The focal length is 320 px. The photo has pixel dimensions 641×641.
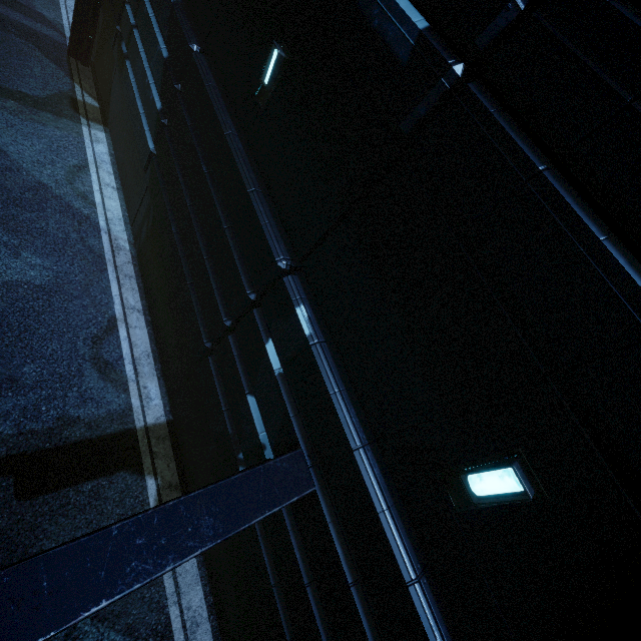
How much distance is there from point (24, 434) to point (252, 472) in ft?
19.0

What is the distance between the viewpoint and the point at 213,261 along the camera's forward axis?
6.46 meters

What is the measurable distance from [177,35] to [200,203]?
14.2ft

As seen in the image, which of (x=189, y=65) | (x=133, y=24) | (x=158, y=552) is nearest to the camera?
(x=158, y=552)

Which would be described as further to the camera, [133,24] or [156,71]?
[133,24]

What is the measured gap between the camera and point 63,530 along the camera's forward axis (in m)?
6.21

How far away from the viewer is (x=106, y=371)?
8.09 metres

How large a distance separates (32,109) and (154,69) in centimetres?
565

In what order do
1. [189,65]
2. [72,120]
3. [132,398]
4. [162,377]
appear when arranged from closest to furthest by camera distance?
[189,65], [132,398], [162,377], [72,120]

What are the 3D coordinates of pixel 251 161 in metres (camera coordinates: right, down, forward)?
(-1.29, -2.99, 6.04)

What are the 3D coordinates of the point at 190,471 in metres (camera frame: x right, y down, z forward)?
(-3.15, 3.66, 7.78)

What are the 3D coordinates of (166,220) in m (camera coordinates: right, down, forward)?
(-3.87, -2.51, 8.08)

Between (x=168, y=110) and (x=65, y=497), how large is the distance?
29.8 ft

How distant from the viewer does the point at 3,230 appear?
324 inches

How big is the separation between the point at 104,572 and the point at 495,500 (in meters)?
3.56

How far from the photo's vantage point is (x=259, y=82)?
5.69 m

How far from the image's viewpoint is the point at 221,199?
6.43 meters

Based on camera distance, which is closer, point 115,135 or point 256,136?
point 256,136

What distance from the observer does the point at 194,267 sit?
704 centimetres

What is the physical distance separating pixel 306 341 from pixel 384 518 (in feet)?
7.89

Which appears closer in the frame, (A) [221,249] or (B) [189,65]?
(A) [221,249]

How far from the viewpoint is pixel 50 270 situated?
8469mm

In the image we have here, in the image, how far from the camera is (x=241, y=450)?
583 cm
